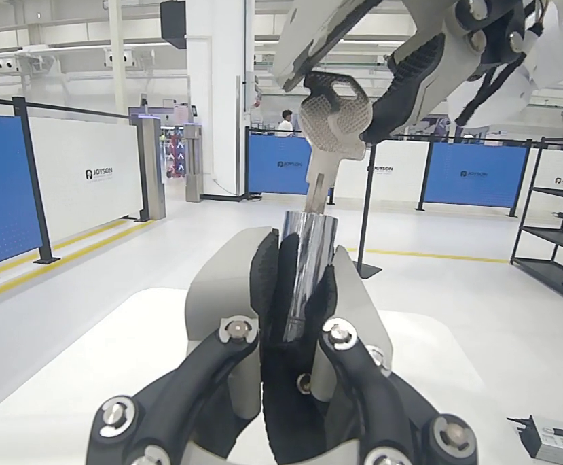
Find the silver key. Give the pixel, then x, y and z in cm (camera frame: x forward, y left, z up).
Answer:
[329,145], at (11.6, -1.6, 3.0)

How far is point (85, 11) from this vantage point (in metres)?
4.865

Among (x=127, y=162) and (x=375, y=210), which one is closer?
(x=127, y=162)

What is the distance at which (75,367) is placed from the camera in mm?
421

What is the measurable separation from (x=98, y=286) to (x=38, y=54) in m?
4.763

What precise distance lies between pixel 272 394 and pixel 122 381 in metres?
0.388

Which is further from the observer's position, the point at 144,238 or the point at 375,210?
the point at 375,210

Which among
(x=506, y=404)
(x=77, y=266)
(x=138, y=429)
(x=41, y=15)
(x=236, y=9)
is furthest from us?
(x=41, y=15)

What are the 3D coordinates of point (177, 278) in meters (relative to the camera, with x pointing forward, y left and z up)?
(2.295, 0.746, -0.328)

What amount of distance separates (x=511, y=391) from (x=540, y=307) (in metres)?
1.035

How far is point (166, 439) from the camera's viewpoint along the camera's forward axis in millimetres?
60

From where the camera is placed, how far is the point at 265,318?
0.101 m

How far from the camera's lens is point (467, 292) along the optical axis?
7.408ft

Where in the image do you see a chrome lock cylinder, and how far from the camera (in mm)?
(306,279), 108 mm

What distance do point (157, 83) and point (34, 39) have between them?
6.577ft

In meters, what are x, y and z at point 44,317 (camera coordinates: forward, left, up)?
(1.685, 1.306, -0.465)

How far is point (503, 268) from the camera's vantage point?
272.0 cm

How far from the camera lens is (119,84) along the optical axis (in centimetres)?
482.3

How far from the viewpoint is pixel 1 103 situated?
6.805ft
